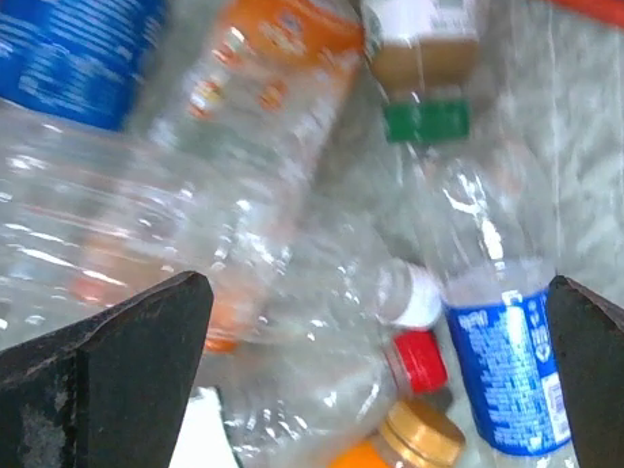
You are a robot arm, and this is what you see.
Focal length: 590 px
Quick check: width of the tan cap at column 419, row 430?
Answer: Approx. 2.6 cm
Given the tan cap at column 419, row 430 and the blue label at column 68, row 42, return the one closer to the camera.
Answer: The blue label
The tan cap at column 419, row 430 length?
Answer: Approx. 3.8 cm
